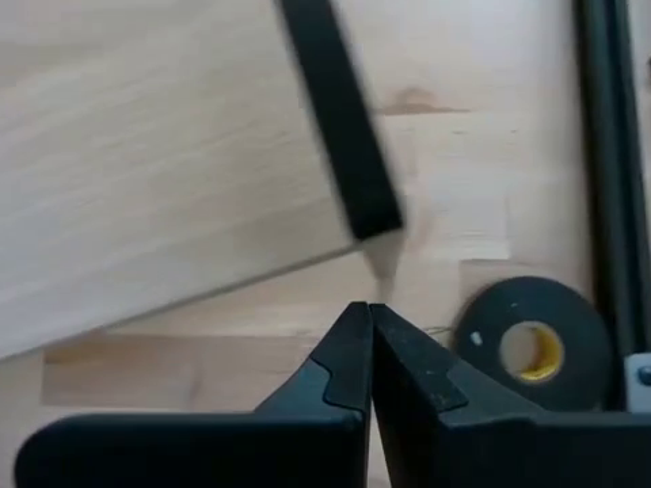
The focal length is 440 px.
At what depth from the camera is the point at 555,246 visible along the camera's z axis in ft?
0.81

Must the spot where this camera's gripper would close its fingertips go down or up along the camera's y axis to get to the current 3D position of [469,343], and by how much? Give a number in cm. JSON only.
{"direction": "down", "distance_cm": 3.3}

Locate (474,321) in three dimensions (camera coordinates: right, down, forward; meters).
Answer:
(0.078, 0.041, 0.231)

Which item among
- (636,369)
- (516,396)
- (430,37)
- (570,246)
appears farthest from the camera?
(430,37)

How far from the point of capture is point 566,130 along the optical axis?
255 mm

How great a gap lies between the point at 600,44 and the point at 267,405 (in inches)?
11.11

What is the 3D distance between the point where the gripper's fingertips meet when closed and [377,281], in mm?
149

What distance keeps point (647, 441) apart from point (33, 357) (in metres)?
0.32

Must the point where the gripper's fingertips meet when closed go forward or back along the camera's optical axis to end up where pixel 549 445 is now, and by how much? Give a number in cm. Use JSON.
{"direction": "back", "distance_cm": 7.4}

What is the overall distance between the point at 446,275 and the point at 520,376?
65mm

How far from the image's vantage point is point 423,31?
0.897 ft

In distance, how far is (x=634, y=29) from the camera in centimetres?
25.4

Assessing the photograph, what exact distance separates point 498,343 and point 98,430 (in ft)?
0.74

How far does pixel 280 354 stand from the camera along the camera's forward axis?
25.9 cm

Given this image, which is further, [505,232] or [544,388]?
[505,232]

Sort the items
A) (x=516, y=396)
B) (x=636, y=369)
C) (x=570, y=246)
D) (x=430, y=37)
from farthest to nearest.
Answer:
(x=430, y=37), (x=570, y=246), (x=636, y=369), (x=516, y=396)

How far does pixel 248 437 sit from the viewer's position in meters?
0.04

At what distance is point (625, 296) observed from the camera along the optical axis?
8.78 inches

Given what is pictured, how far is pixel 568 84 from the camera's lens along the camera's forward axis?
0.847 ft

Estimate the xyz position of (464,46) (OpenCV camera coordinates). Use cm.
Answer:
(8.5, -12.1, 26.9)

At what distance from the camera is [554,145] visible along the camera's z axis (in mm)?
255

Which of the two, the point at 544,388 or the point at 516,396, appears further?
the point at 544,388

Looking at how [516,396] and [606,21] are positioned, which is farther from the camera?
[606,21]

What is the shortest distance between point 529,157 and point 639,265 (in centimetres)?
8.1

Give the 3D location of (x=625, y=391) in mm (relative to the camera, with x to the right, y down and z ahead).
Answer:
(148, 73, 213)

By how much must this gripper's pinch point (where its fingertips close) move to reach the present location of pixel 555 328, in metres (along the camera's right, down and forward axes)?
(0.107, 0.025, 0.116)

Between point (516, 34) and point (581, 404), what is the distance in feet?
0.70
